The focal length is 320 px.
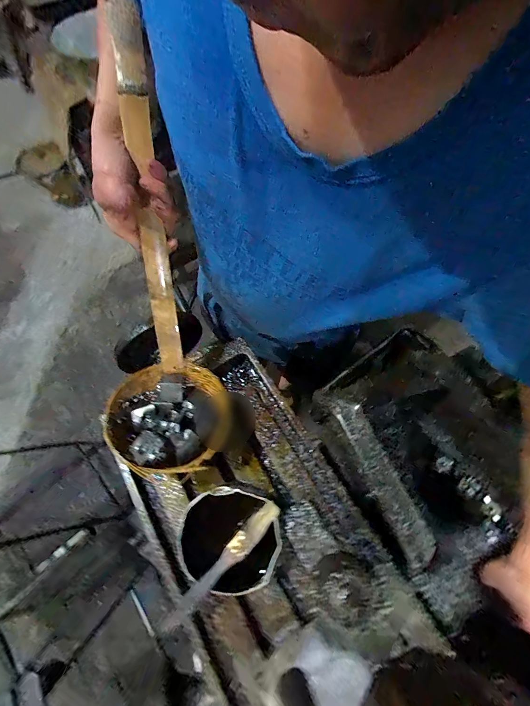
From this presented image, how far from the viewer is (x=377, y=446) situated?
41.3 centimetres

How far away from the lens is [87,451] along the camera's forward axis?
1235mm

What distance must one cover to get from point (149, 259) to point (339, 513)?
0.390 meters

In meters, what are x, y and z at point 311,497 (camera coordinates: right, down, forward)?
(0.060, 0.188, 0.422)

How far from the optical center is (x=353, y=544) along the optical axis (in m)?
0.394

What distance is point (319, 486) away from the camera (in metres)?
0.427

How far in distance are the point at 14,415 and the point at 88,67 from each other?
1.335 metres

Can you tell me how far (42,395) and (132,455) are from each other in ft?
4.370

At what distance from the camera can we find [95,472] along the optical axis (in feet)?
4.067

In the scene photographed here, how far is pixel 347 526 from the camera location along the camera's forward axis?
1.323 ft

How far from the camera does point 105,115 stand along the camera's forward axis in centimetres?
30.3

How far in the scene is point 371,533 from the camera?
39.4 centimetres

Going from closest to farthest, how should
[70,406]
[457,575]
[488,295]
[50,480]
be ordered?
[488,295]
[457,575]
[50,480]
[70,406]

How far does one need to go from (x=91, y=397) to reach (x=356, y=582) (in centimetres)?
149.6

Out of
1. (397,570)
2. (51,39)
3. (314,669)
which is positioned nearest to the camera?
(314,669)

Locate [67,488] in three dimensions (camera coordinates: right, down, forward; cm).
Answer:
(-78.0, 52.9, 124.9)

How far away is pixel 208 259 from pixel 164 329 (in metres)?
0.102

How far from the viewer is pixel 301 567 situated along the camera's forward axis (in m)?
0.386

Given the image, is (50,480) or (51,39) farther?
(50,480)

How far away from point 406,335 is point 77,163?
125.7cm

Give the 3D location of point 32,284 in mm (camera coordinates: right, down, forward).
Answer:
(-1062, -316, 1408)

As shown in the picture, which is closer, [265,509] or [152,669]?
[265,509]

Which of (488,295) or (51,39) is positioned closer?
(488,295)
